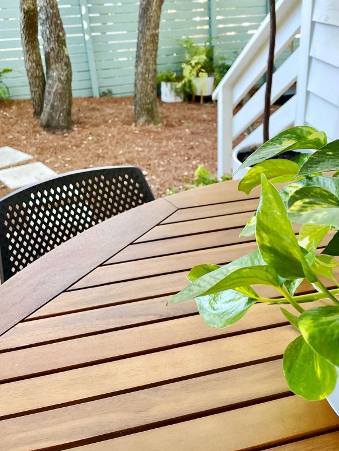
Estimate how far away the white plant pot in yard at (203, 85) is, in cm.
504.7
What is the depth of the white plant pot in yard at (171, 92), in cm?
506.6
